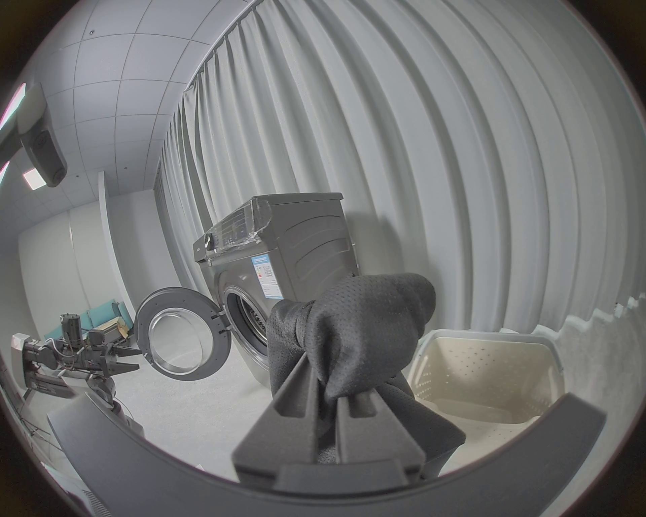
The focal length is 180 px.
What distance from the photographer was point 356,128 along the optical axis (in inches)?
28.17

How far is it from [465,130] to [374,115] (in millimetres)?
388

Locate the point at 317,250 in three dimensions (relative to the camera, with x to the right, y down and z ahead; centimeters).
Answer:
(-2.0, -2.1, 50.5)

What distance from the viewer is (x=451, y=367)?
1.476 feet

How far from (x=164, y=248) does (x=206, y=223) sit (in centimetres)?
305.5

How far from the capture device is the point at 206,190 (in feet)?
4.727

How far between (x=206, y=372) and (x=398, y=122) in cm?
146.6

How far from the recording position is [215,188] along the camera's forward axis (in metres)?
1.377

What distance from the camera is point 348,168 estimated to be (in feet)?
2.577

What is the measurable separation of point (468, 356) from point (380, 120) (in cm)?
96.7

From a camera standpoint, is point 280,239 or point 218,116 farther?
point 218,116

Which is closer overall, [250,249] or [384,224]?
[250,249]

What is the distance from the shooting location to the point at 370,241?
85.7cm

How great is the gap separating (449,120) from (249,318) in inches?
48.09

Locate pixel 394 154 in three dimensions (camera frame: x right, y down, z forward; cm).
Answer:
(30.9, -45.5, 66.9)

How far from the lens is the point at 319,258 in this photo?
50.8 cm

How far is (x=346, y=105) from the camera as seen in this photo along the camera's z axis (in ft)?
2.265

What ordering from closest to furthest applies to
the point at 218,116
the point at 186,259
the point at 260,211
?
the point at 260,211, the point at 218,116, the point at 186,259

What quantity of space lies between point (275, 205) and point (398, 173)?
0.578m

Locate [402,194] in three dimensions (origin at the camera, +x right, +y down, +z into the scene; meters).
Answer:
(0.346, -0.277, 0.704)

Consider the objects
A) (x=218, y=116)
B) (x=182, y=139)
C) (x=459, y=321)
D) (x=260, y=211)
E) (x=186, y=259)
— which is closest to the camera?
(x=260, y=211)

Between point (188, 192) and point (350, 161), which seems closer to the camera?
point (350, 161)

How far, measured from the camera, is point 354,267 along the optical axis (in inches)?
26.96
